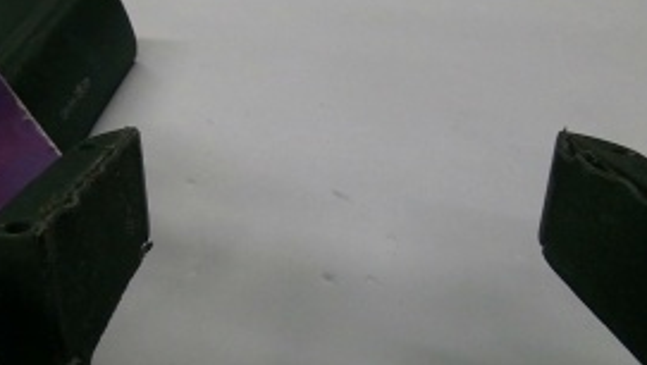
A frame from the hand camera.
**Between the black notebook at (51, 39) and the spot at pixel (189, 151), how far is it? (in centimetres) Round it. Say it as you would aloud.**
Five centimetres.

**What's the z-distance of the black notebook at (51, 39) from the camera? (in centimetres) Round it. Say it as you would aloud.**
Fifteen centimetres.

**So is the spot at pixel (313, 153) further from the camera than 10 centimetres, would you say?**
Yes.

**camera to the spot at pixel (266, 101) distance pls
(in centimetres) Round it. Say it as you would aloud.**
Eighteen centimetres.

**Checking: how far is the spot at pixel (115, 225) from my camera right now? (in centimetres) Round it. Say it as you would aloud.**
Nine centimetres.

